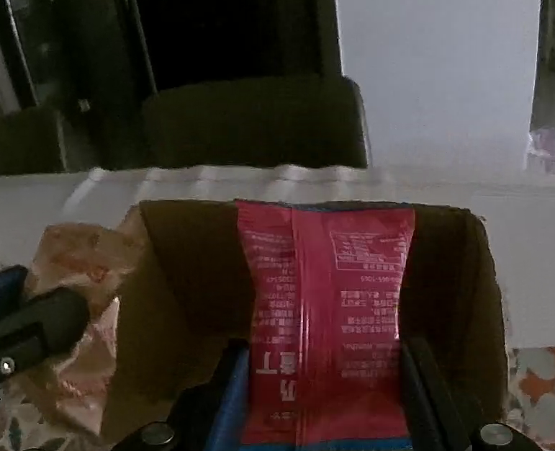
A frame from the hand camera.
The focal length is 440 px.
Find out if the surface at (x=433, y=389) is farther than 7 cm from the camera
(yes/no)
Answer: yes
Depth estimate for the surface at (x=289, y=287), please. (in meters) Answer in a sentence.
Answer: The range from the camera to the surface at (x=289, y=287) is 0.123 m.
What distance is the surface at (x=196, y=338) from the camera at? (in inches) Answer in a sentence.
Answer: In this image, the depth of the surface at (x=196, y=338) is roughly 14.6 in.
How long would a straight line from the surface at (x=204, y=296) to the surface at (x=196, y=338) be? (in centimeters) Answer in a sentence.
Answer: The surface at (x=196, y=338) lies at a distance from the surface at (x=204, y=296) of about 5.2 cm.
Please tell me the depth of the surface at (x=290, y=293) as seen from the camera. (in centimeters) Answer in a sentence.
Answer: The z-distance from the camera to the surface at (x=290, y=293) is 12.2 cm.
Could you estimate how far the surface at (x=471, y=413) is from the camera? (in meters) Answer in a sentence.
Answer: Measured from the camera, the surface at (x=471, y=413) is 0.081 m away.
